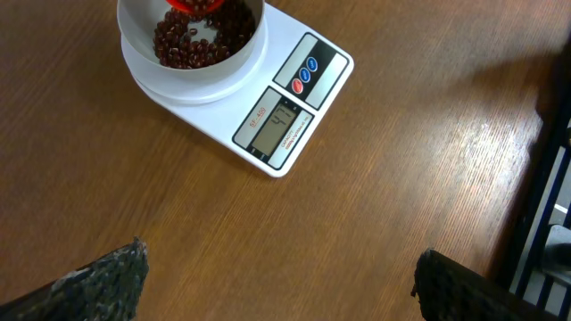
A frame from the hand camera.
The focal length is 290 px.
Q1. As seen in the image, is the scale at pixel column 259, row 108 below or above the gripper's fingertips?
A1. above

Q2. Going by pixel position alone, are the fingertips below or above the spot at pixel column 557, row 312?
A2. above

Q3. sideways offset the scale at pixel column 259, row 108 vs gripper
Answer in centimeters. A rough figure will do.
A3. 3 left

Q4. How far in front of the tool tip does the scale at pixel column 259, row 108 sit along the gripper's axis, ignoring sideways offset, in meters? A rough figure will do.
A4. 0.21

